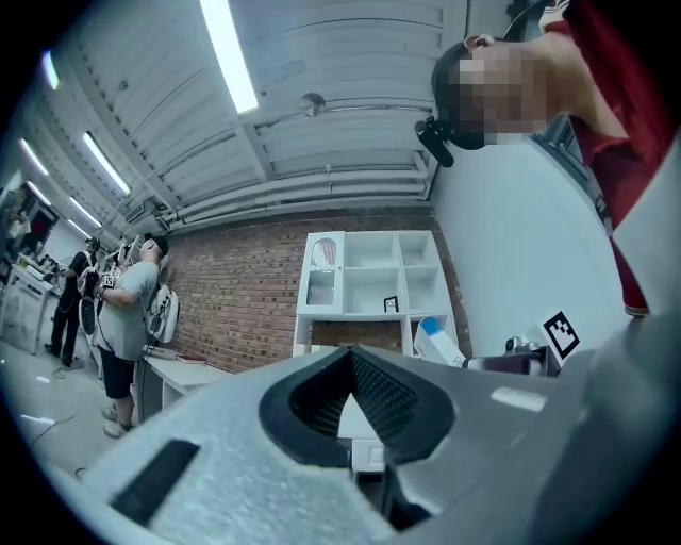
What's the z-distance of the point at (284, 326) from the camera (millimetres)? Approx. 1204 millimetres.
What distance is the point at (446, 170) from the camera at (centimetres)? Approx. 119.1 centimetres.
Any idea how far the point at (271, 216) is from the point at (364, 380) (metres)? Approx. 2.001 metres.
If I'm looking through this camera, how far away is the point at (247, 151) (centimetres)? Approx. 122.2 centimetres.
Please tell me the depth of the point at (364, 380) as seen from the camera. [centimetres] Approx. 8.8 centimetres.
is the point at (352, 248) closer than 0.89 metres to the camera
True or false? False.
